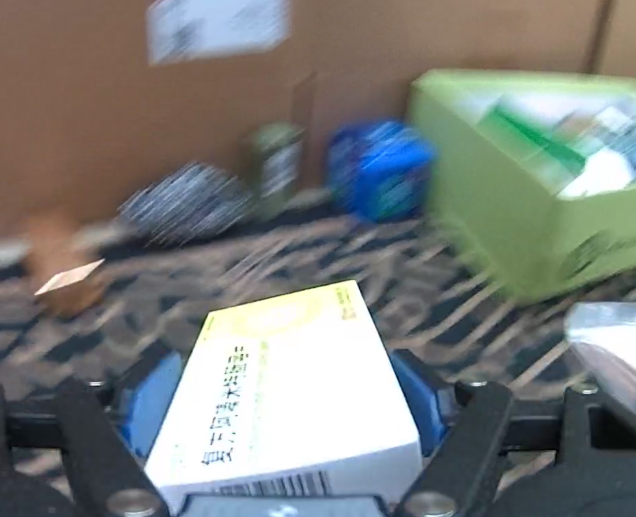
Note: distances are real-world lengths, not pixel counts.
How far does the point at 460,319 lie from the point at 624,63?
0.399m

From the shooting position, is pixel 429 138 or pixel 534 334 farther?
pixel 429 138

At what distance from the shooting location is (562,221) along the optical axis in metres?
0.260

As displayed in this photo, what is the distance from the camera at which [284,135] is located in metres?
0.341

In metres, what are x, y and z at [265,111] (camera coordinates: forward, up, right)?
(0.332, 0.099, -0.035)

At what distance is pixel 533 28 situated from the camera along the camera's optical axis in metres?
0.385

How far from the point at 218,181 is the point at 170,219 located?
42 mm

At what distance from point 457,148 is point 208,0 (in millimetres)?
186

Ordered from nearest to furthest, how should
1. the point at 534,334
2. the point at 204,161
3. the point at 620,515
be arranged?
the point at 620,515 → the point at 534,334 → the point at 204,161

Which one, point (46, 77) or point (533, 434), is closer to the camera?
point (533, 434)

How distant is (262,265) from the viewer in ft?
1.036

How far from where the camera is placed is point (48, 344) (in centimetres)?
24.4

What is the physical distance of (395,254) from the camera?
0.338 m

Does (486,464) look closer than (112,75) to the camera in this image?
Yes

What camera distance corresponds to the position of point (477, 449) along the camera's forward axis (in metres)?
0.075

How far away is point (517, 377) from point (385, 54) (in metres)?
0.235

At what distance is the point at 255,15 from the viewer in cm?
28.6

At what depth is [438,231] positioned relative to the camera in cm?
36.4

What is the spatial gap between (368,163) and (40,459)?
0.854 ft

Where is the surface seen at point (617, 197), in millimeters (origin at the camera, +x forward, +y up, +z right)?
(267, 34, 182)

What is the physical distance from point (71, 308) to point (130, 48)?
0.510 feet

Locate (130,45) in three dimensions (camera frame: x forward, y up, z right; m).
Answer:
(0.266, 0.125, -0.109)

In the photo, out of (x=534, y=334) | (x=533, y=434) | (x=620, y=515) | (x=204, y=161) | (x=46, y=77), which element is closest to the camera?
(x=620, y=515)
